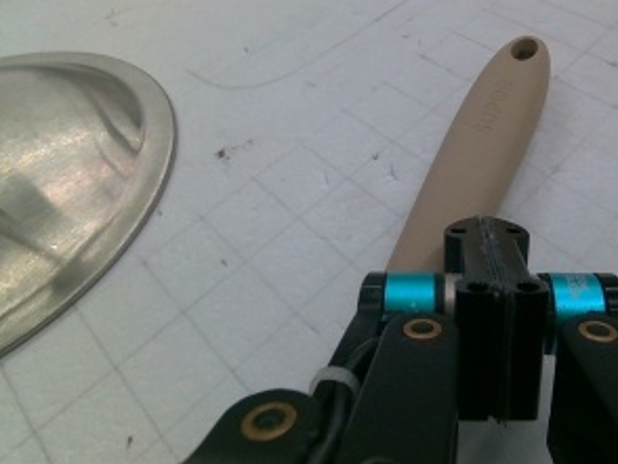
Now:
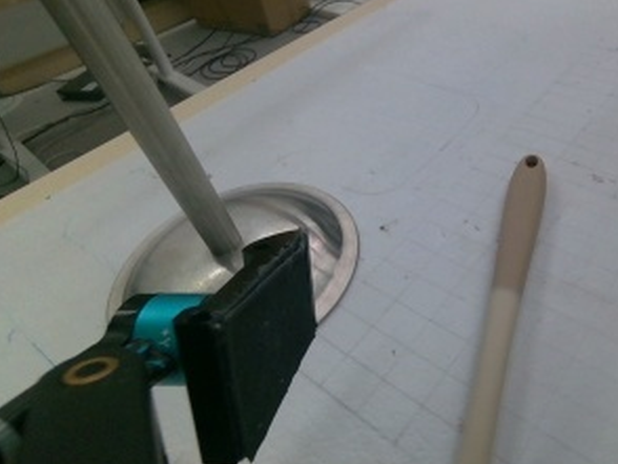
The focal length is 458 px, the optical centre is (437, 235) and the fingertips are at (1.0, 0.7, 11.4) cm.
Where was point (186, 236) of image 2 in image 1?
out of view
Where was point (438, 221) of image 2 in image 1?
[326, 151]
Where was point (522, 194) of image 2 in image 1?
[492, 108]
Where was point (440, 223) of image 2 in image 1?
[328, 155]
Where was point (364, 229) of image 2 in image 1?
[188, 154]
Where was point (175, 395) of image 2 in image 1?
out of view
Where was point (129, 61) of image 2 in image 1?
out of view
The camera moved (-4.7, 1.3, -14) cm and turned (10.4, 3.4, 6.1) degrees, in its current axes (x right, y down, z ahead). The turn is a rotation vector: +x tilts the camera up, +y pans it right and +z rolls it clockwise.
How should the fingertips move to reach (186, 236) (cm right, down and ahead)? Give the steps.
Match in image 1: out of view, so can't triangulate
Depth by eye ≈ 28.5 cm
Right of the camera ≈ -15.8 cm
Down from the camera ≈ 0.1 cm
Offset = (right, down, depth) − fingertips = (-15.8, 0.1, 28.5) − (1.0, 0.7, 11.4) = (-16.8, -0.6, 17.1) cm
Between the fingers? no
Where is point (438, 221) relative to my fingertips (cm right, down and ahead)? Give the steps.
Match in image 1: (326, 151)
Lens distortion: small
With the camera's turn undone = (326, 151) rotated by (-10.4, -3.4, -6.1) degrees = (295, 248)
Disparity in x = 295 − 438 = -143 px
Pixels from centre = 295 − 437 = -142 px
Depth = (focal length × move right − pixels from centre × move ahead) / disparity = (458 × (-4.7) − (-142) × (-14)) / (-143) = (-2152.6 − 1988) / (-143) = -4140.6 / (-143) = 29.0 cm
Right of the camera = (x − centre x) × depth / focal length = (438 − 437) × 29.0 / 458 = 0.1 cm
Down from the camera = (y − centre y) × depth / focal length = (221 − 235) × 29.0 / 458 = -0.9 cm
Offset = (right, down, depth) − fingertips = (0.1, -0.9, 29.0) − (1.0, 0.7, 11.4) = (-0.9, -1.6, 17.6) cm
Between the fingers? no
